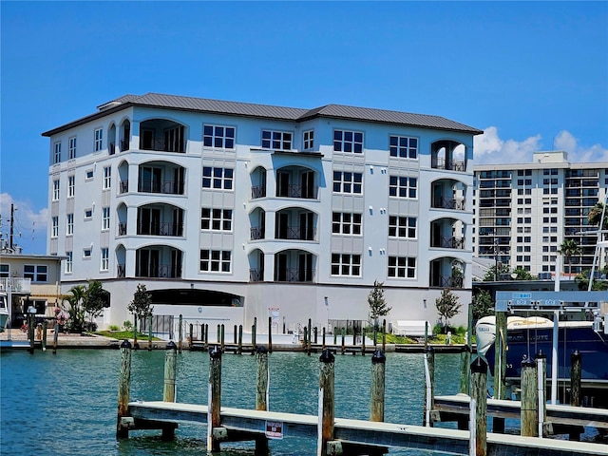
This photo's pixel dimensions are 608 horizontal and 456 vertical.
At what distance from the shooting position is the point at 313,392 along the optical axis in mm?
46000

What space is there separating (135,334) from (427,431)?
1794 inches

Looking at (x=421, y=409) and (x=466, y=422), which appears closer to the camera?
(x=466, y=422)

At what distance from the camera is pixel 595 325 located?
35031mm

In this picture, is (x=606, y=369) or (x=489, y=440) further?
(x=606, y=369)

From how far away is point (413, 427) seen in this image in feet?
84.3

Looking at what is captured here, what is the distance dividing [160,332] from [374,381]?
168 feet

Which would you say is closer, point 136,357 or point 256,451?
point 256,451

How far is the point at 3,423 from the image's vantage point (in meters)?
34.6

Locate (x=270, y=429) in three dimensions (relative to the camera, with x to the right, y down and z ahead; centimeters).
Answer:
(-78, 469, 2727)

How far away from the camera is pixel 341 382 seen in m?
50.9

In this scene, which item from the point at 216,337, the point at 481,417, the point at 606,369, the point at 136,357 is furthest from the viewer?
the point at 216,337

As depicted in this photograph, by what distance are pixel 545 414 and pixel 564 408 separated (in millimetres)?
1208

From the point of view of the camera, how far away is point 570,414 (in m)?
30.3

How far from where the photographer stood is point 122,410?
3059 centimetres

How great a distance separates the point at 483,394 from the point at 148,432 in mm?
11659

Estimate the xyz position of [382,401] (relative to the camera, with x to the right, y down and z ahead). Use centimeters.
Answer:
(184, 407, 2759)

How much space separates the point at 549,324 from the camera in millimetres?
41000

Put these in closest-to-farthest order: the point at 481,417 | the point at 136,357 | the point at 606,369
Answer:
the point at 481,417 → the point at 606,369 → the point at 136,357

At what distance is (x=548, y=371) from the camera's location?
3897cm

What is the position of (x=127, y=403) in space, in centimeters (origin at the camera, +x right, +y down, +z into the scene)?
(-461, 458, 3070)

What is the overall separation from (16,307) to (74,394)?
35578mm

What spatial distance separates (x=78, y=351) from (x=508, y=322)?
99.3ft
